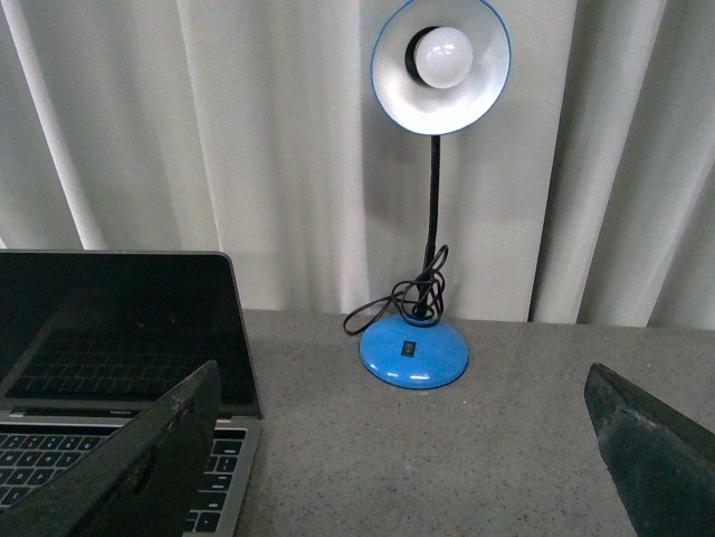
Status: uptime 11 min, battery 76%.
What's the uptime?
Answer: The uptime is 11 min.
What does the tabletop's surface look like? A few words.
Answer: Grey and speckled
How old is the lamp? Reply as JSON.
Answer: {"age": null, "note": "can't tell from the photo"}
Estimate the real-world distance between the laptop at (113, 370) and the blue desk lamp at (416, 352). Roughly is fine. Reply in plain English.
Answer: The real-world distance between the laptop at (113, 370) and the blue desk lamp at (416, 352) is approximately 0.32 m.
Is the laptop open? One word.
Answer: Yes
